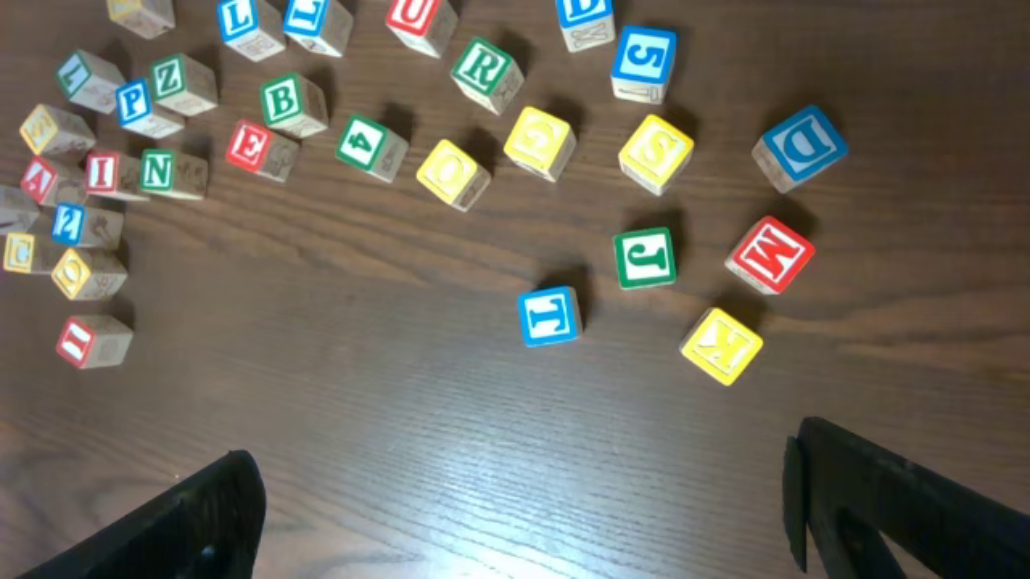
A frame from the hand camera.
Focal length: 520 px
Q: Moving leftward in the image from the yellow block located at (720,346), is the gripper heading toward or away from the blue-lettered cube located at (549,306)?
A: toward
Q: To centre the yellow block located at (720,346) in the photo, should the yellow block located at (720,346) be slid left or right, as seen from the camera?
A: left
